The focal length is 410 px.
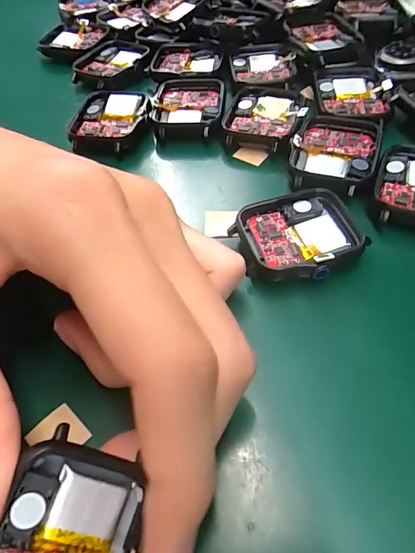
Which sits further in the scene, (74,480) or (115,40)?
(115,40)

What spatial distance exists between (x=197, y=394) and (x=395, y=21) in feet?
0.857

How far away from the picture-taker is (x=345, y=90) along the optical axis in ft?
0.723

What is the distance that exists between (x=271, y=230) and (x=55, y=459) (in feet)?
0.356

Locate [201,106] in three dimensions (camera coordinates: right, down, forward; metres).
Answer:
(-0.003, -0.091, 0.222)

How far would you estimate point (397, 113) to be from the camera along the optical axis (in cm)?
20.9

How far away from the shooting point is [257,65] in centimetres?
24.4

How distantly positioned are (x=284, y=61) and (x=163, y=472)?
232mm

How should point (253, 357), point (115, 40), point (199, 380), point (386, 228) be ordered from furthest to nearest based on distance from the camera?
point (115, 40)
point (386, 228)
point (253, 357)
point (199, 380)

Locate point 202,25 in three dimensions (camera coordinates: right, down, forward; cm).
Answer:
(-0.3, -15.4, 25.3)

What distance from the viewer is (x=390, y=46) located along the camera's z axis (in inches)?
9.52

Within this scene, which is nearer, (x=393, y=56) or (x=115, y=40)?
(x=393, y=56)

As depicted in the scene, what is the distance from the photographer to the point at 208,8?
0.869 feet

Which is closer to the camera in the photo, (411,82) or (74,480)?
(74,480)

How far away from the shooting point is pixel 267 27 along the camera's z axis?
0.251m

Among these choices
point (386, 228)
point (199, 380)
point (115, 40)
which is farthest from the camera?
point (115, 40)

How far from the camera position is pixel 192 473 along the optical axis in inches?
3.35

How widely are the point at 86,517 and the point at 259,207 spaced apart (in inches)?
4.78

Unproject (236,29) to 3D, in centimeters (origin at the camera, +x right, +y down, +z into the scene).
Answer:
(1.7, -14.6, 24.5)

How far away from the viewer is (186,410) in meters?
0.083

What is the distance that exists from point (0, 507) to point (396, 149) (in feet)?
0.628

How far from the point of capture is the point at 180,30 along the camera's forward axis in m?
0.264

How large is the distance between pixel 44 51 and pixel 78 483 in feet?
0.921
